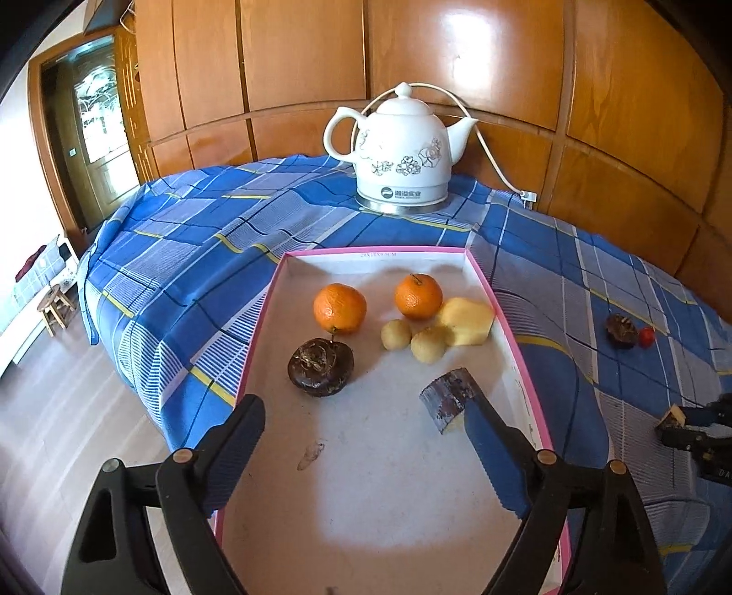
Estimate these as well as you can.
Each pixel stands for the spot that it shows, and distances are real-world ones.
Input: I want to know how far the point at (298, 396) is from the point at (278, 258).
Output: 188 mm
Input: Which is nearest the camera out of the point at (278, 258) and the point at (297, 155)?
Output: the point at (278, 258)
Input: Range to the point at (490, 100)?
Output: 357 mm
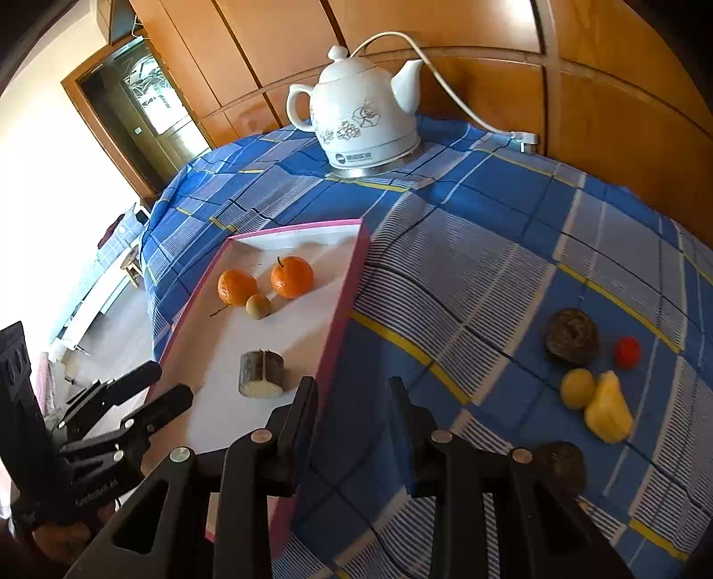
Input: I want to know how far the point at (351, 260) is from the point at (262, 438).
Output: 174 mm
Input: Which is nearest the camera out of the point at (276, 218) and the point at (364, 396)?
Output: the point at (364, 396)
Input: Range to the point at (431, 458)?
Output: 71 mm
